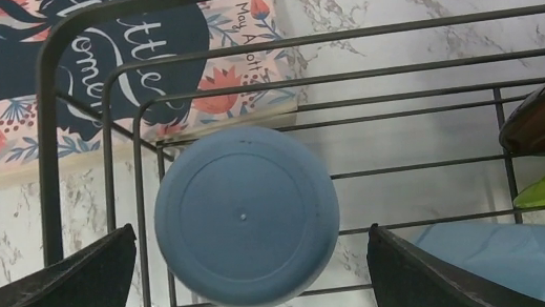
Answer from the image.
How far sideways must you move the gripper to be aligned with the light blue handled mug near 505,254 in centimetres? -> 8 cm to the right
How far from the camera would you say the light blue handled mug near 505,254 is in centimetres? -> ~13 cm
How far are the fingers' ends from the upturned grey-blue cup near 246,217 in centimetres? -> ~3 cm
